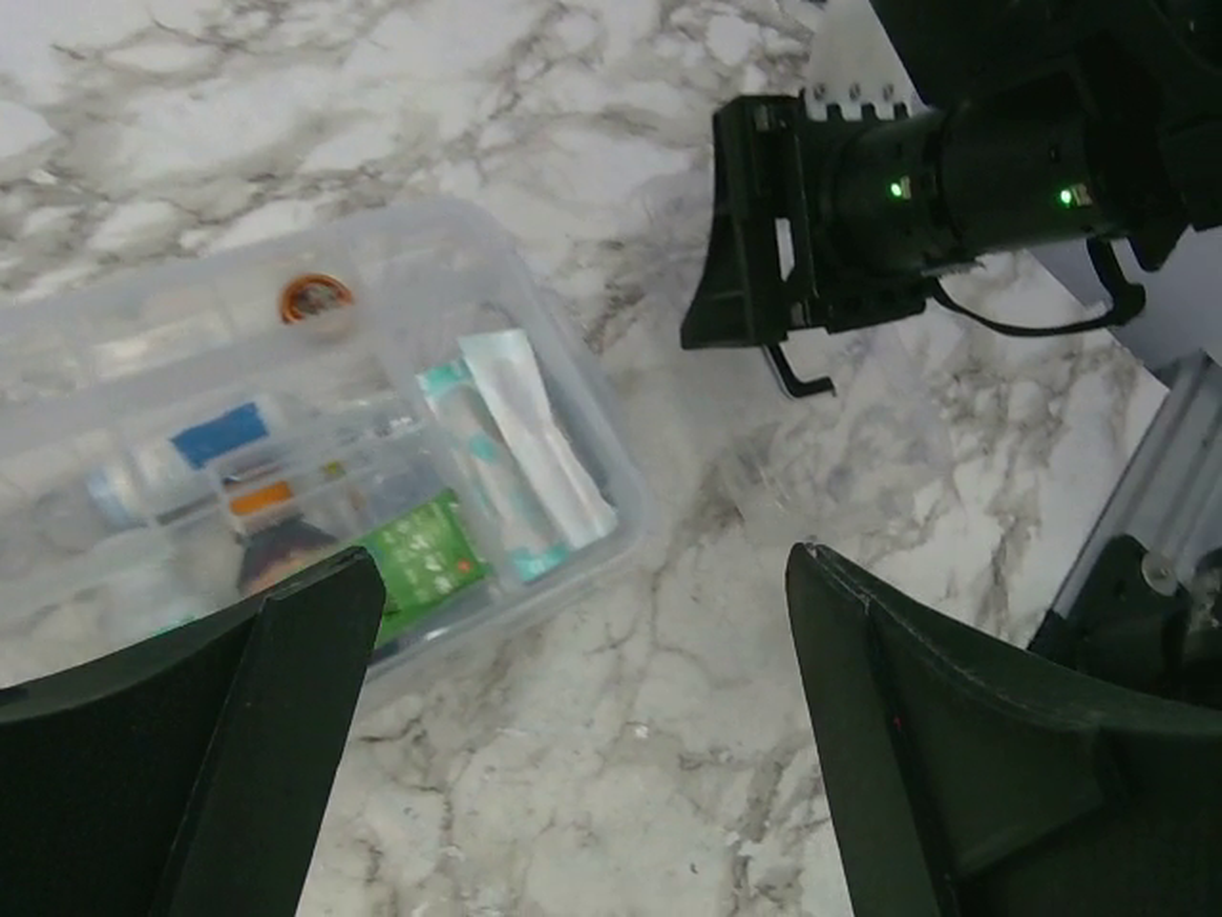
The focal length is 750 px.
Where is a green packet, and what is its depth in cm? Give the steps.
Position in the image: (426, 558)
Endpoints: (390, 523), (435, 607)
Apparent size = sqrt((435 - 390)^2 + (607 - 523)^2) = 95 px
Actual size: about 3.0 cm
Depth = focal length * actual size / apparent size = 750 * 3.0 / 95 = 23.7 cm
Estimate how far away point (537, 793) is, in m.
0.345
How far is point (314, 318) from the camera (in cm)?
26.6
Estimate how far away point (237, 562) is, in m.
0.314
